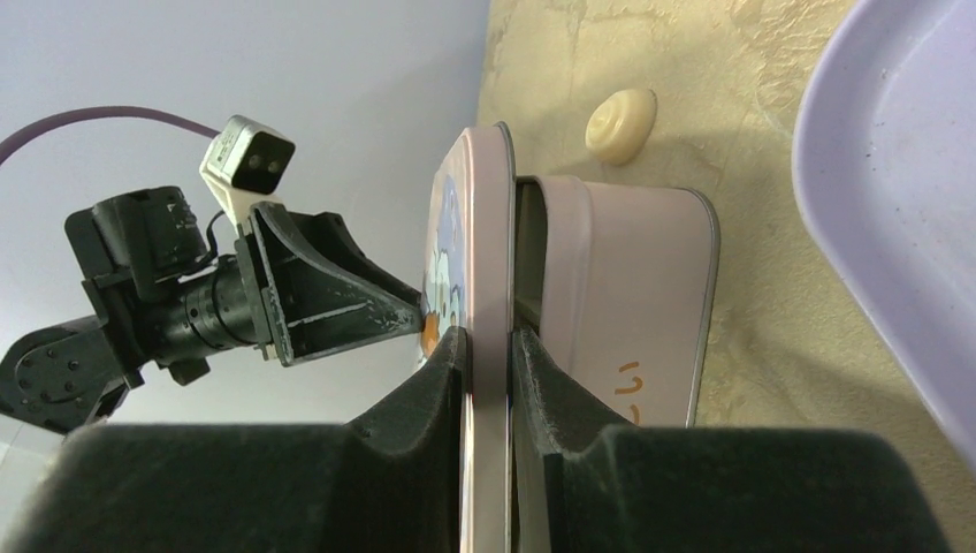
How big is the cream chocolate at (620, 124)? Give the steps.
Real size ≈ 3.2 cm
Edge pixels: (602, 161), (638, 89)
Size in the image = √((638 - 602)² + (161 - 89)²) = 80 px
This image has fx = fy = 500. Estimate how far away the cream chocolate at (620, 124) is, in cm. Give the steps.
Depth = focal length · real size / size in the image = 500 · 3.2 / 80 = 20.0 cm
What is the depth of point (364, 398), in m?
0.607
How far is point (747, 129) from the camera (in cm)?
14.6
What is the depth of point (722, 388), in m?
0.153
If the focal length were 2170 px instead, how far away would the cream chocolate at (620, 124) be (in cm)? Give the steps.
Depth = focal length · real size / size in the image = 2170 · 3.2 / 80 = 86.8 cm
